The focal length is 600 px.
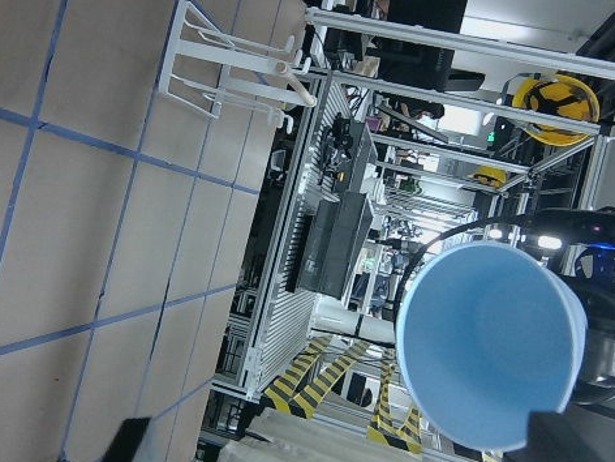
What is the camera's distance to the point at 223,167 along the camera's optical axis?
119.8 centimetres

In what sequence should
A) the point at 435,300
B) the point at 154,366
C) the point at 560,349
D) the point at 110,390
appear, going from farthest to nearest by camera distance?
the point at 154,366
the point at 110,390
the point at 435,300
the point at 560,349

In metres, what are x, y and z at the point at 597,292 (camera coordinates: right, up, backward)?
(0.181, -0.039, -0.383)

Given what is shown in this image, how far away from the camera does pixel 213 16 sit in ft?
3.124

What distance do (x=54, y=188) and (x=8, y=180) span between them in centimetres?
7.8

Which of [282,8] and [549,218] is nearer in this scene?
[549,218]

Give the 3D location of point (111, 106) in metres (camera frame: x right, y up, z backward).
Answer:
(-0.239, 0.152, -0.724)

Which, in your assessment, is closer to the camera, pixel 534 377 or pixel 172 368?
pixel 534 377

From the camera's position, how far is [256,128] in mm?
1355

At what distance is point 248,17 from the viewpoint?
1113 mm

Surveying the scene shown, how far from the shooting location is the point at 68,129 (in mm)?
652

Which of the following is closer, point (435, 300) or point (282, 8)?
point (435, 300)

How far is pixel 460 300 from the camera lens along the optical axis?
33.0 centimetres

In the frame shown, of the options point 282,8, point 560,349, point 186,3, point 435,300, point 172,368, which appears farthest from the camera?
point 282,8

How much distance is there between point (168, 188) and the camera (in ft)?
3.154

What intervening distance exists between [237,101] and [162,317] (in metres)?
0.426

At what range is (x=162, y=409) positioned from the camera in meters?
1.224

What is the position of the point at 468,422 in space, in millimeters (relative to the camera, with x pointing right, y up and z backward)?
(77, -91, -294)

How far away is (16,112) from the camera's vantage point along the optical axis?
22.12 inches

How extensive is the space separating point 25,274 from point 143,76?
301 mm

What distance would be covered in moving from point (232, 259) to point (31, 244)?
2.638 feet

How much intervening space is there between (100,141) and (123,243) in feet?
0.602
